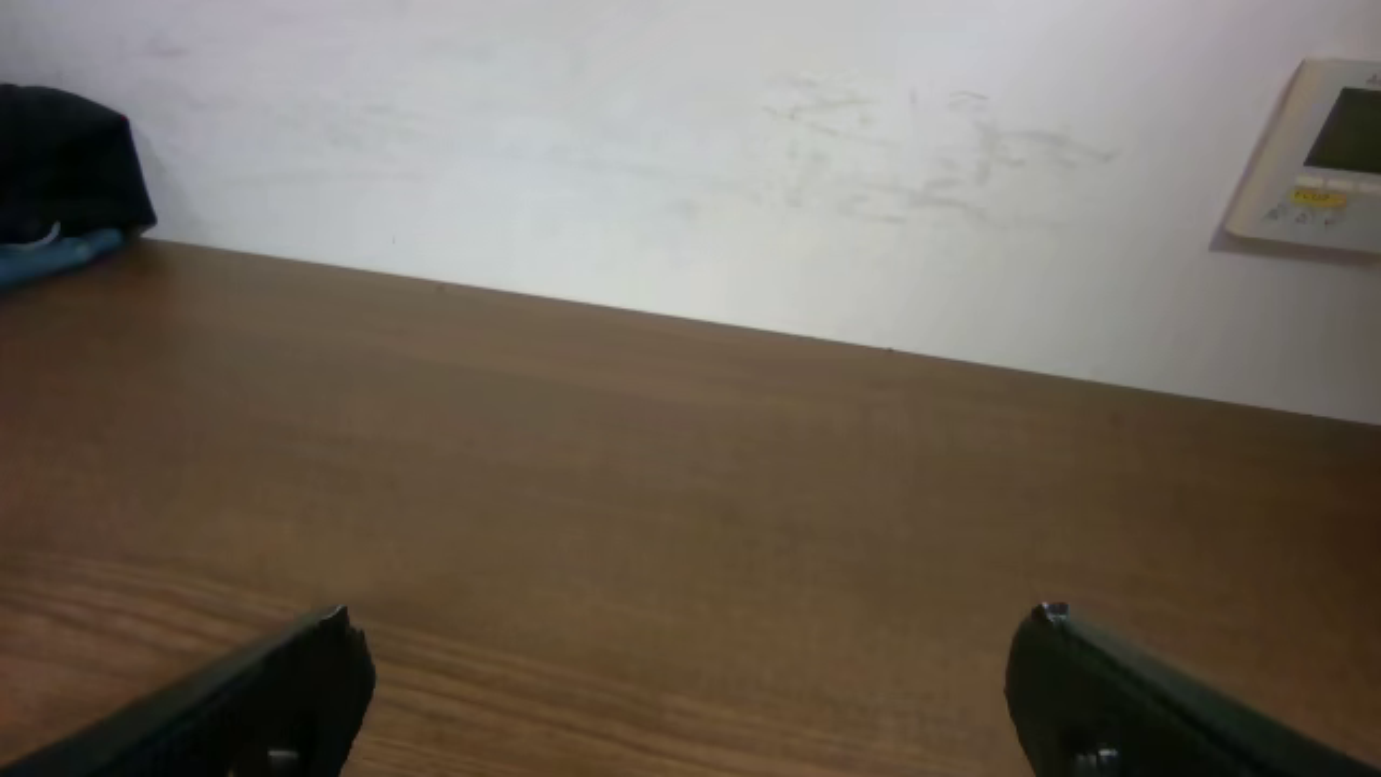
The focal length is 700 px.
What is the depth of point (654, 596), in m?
0.336
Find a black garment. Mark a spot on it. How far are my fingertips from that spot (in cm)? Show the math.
Where the fingertips would meet: pixel (682, 643), depth ≈ 9.5 cm
Black garment: pixel (70, 160), depth ≈ 57.7 cm
Forward = object depth − fingertip depth = 57.7 − 9.5 = 48.2 cm
Right of the fingertips ≈ -51.1 cm
Down from the fingertips ≈ -22.3 cm
Distance = √(forward² + right² + down²) = √(48.2² + (-51.1)² + (-22.3)²) = 73.7 cm
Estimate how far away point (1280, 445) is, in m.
0.532
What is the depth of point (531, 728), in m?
0.270
